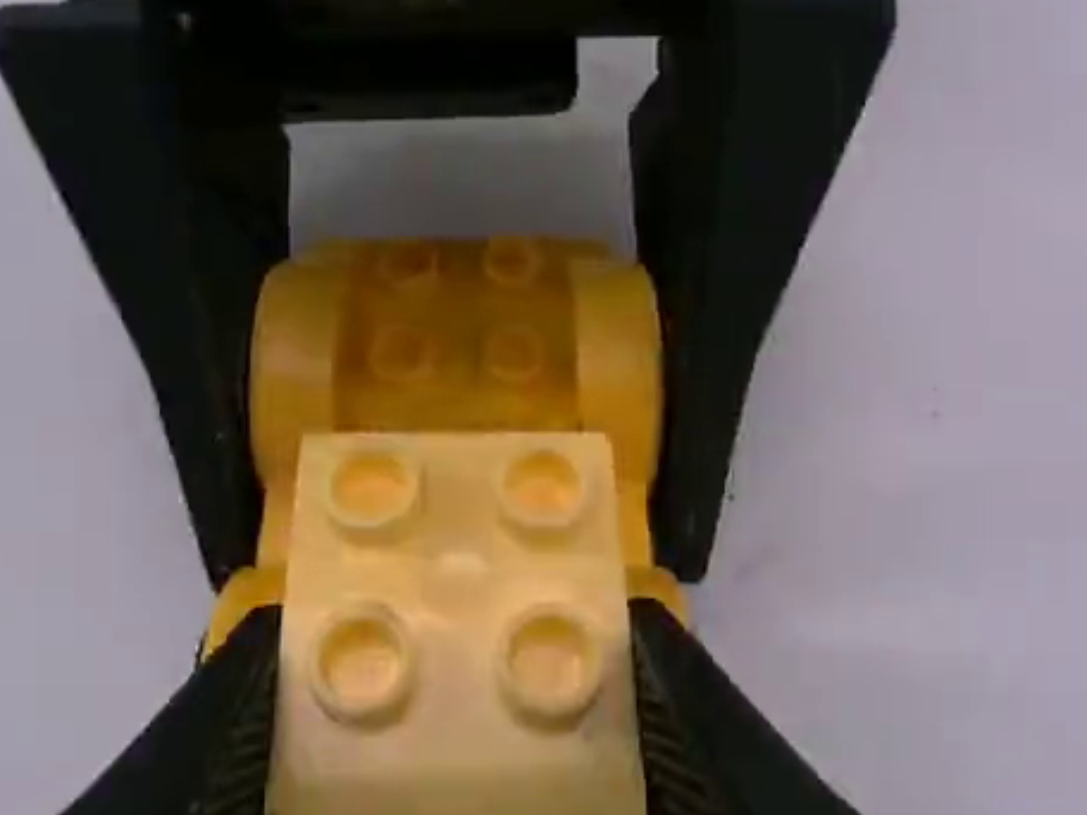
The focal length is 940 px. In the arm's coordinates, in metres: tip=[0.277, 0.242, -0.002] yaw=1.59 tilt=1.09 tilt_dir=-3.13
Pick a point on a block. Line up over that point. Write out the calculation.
Block: at (458, 747)
Where the gripper would land: (465, 656)
Error right in the picture ≈ 0.000 m
Error up in the picture ≈ -0.010 m
Picture right, in the arm's axes = (cos(yaw), sin(yaw)) = (cos(1.59), sin(1.59)) = (-0.019, 1.000)
Picture up, in the arm's axes = (-sin(yaw), cos(yaw)) = (-1.000, -0.019)
Move = error right × picture right + error up × picture up = 0.000 × (-0.019, 1.000) + (-0.010) × (-1.000, -0.019) = (0.010, 0.000) m
Target = tip + move = (0.277, 0.242) + (0.010, 0.000) = (0.287, 0.242) m
Length of the move = √(0.010² + 0.000²) = 0.010 m
Lined up to begin with (within 0.02 m)? 0.010 < 0.02, so yes
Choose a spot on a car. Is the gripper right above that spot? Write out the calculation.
Car: at (463, 356)
Where the gripper would land: (465, 656)
Error right in the picture ≈ 0.001 m
Error up in the picture ≈ 0.043 m
Picture right, in the arm's axes = (cos(yaw), sin(yaw)) = (cos(1.59), sin(1.59)) = (-0.019, 1.000)
Picture up, in the arm's axes = (-sin(yaw), cos(yaw)) = (-1.000, -0.019)
Move = error right × picture right + error up × picture up = 0.001 × (-0.019, 1.000) + 0.043 × (-1.000, -0.019) = (-0.043, 0.000) m
Target = tip + move = (0.277, 0.242) + (-0.043, 0.000) = (0.234, 0.242) m
Length of the move = √((-0.043)² + 0.000²) = 0.043 m
Lined up (within 0.02 m)? 0.043 ≥ 0.02, so no
